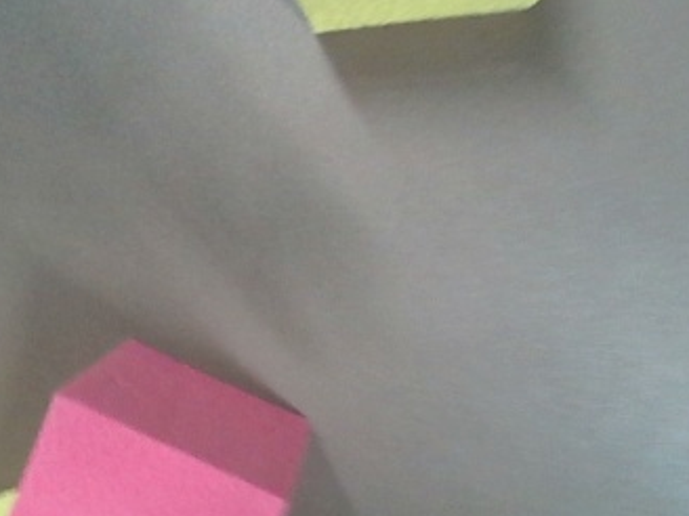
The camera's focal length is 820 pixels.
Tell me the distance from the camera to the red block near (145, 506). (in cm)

18.5 centimetres

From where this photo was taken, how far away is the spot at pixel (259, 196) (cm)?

23.4 centimetres

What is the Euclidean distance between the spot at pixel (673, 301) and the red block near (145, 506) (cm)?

15.3 centimetres

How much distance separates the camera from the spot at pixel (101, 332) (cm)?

24.1 centimetres

